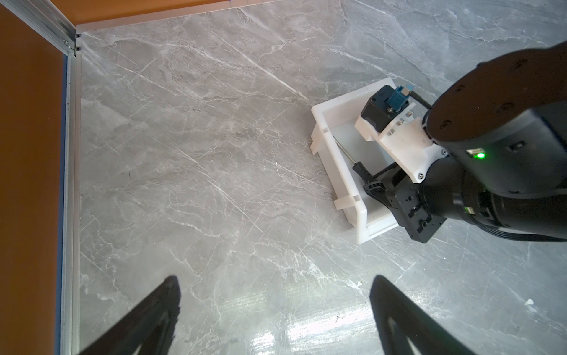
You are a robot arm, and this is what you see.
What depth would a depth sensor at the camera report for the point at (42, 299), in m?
0.282 m.
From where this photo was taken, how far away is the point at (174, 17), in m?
0.398 m.
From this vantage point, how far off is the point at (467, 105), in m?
0.134 m.
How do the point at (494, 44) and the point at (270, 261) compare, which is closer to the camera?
The point at (270, 261).
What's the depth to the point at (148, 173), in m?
0.326 m.
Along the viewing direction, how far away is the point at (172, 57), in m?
0.375 m.
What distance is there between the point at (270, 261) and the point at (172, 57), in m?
0.386 m.
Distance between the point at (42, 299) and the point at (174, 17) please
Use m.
0.491 m.
